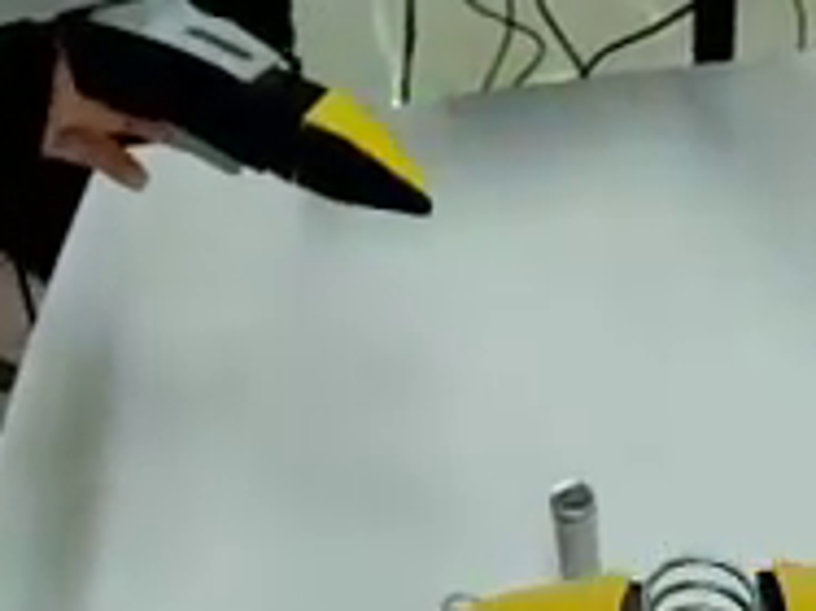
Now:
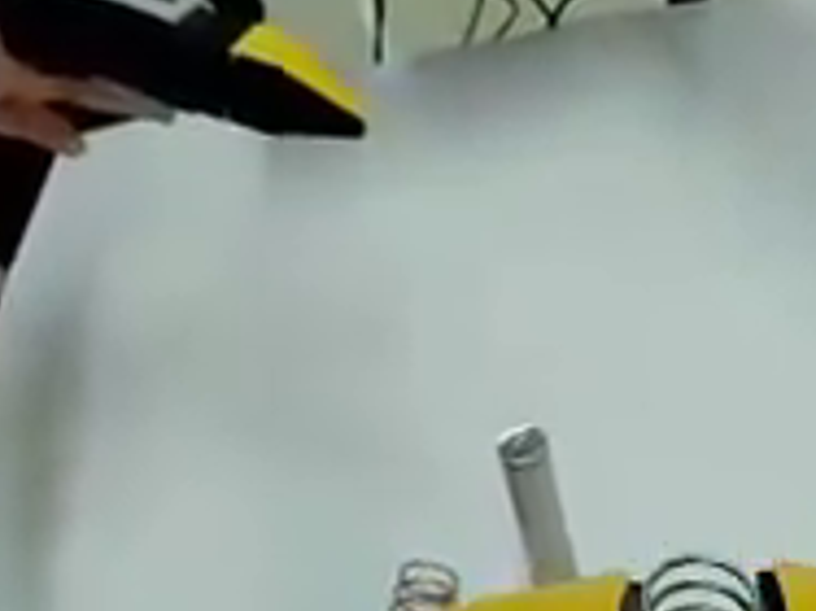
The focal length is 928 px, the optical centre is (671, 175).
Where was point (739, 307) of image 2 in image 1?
[758, 372]
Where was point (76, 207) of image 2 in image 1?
[113, 232]
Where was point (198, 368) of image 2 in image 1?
[241, 398]
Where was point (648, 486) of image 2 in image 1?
[670, 537]
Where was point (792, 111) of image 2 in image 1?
[813, 180]
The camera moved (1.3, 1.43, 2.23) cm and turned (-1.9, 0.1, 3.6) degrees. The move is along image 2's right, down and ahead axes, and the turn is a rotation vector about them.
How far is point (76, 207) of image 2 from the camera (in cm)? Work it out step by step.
Same point in image 1: (113, 232)
Lens distortion: too large to triangulate
Estimated depth ≈ 42.1 cm
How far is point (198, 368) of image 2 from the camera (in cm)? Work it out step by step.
Same point in image 1: (241, 398)
Lens distortion: too large to triangulate
Estimated depth ≈ 30.8 cm
